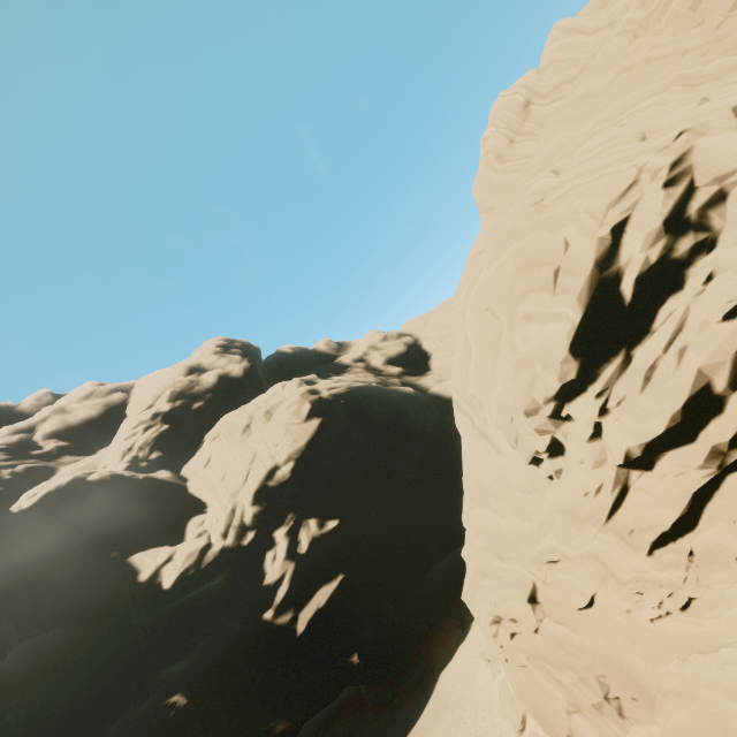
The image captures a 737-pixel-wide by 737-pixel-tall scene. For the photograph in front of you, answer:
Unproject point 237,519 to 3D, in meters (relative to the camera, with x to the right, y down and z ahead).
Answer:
(-16.63, 19.26, 46.88)

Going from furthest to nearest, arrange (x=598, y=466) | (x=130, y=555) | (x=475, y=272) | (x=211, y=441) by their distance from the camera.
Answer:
(x=211, y=441) > (x=130, y=555) > (x=475, y=272) > (x=598, y=466)

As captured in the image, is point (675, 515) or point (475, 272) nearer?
point (675, 515)

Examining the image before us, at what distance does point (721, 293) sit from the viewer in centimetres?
1355

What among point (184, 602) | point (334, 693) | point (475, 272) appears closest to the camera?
point (475, 272)

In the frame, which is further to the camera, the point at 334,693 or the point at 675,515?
the point at 334,693

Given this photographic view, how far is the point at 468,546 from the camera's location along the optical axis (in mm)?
26844

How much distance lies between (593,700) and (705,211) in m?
20.8

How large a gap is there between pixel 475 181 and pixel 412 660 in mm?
50485

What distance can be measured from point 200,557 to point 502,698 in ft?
118

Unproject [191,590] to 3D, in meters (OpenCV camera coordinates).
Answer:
(-20.58, 25.81, 42.91)

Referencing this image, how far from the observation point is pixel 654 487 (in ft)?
51.1

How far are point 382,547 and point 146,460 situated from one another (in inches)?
1544

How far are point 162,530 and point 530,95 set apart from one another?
63.3 metres

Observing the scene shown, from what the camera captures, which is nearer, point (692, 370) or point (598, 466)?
point (692, 370)

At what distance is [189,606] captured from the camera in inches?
1690

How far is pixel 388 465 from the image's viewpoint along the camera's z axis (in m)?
55.1

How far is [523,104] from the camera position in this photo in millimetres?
27891

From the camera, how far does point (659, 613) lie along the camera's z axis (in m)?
14.6

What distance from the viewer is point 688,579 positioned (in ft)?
46.2

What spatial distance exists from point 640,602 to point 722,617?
10.8 ft

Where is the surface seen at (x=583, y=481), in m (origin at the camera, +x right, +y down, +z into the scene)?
(10.16, 5.37, 17.44)

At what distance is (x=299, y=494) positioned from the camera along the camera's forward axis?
4778cm
